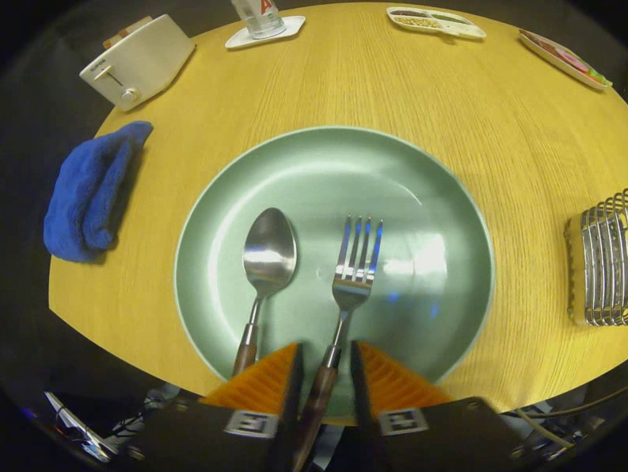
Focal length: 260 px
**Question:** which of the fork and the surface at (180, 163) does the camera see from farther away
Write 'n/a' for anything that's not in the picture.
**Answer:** surface at (180, 163)

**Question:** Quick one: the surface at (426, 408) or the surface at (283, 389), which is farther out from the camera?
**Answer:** surface at (283, 389)

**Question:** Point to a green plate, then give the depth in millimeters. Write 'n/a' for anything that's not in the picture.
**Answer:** (449, 210), 144 mm

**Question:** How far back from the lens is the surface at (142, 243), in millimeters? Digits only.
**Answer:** 206

